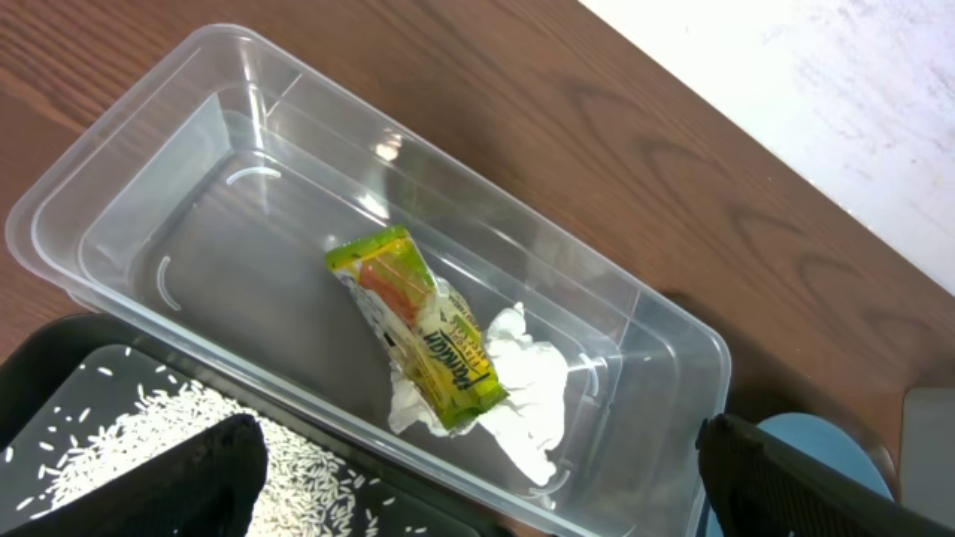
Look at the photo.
(1) gripper aperture needed for the wrapper?
Solution: 5.6 cm wide.
(2) Estimate, in the real 3D scene, the distance from the wrapper seen at (x=417, y=336) to the tissue seen at (x=515, y=396).
Solution: Straight line: 7.3 cm.
(3) Give me a length estimate for the wrapper.
Solution: Around 12.8 cm long.
(4) hey which is further back, the wrapper or the tub
Solution: The farther one is the wrapper.
(5) Where along the depth axis is the tissue, counting from the camera?
Solution: Maybe 30.1 cm.
